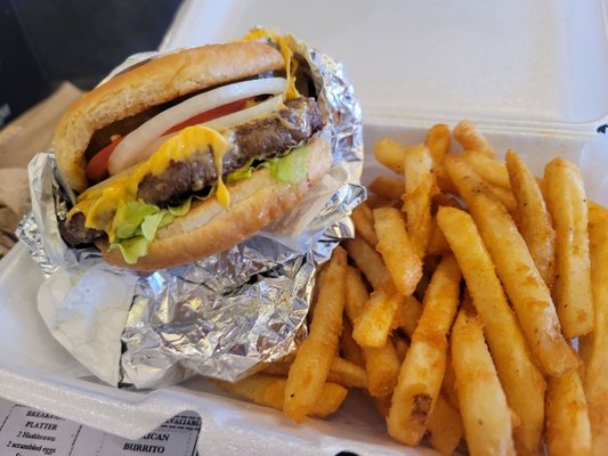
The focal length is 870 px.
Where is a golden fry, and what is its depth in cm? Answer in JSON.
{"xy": [499, 328], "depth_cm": 35.6}
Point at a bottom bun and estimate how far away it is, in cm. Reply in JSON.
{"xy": [223, 220], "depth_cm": 35.2}
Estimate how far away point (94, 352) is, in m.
0.399
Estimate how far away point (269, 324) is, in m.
0.396
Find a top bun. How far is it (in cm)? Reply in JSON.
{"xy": [153, 94], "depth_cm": 35.6}
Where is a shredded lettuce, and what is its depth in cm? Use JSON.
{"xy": [153, 217], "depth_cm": 34.9}
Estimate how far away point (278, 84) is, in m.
0.386
